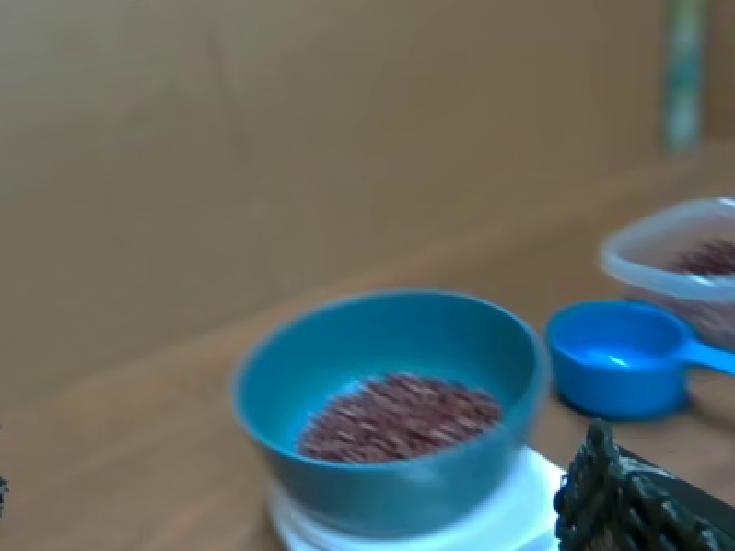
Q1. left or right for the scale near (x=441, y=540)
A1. Right.

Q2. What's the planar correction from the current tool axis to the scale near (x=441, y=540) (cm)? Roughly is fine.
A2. Right: 7 cm / down: 19 cm.

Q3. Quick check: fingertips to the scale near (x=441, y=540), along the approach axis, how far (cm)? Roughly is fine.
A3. 13 cm.

